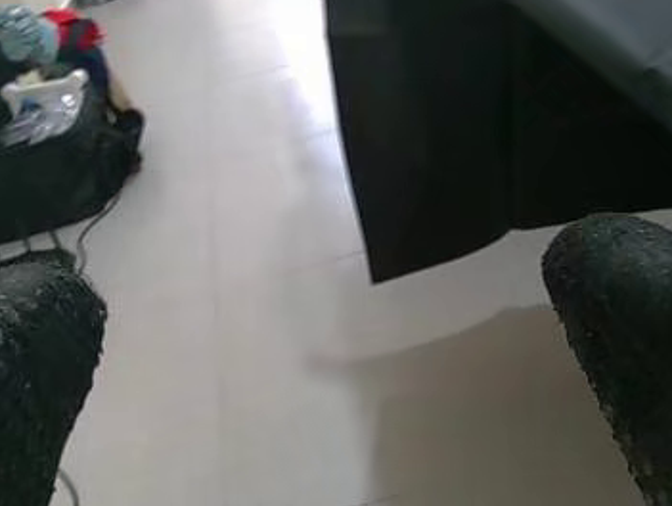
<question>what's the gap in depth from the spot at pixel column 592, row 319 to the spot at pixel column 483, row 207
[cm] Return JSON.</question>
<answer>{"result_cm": 83.3}</answer>
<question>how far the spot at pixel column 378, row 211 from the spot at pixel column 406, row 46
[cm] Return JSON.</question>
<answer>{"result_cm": 20.6}</answer>
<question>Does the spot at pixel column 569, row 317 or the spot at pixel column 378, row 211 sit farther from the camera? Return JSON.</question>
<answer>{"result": "spot at pixel column 378, row 211"}</answer>
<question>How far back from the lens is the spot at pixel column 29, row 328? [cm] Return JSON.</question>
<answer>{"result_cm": 8.0}</answer>
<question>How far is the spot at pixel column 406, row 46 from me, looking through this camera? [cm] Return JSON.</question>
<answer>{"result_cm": 80.1}</answer>
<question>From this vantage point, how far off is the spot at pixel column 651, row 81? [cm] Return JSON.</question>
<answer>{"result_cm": 28.6}</answer>
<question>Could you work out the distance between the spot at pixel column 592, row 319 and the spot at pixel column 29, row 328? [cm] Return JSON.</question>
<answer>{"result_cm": 6.4}</answer>
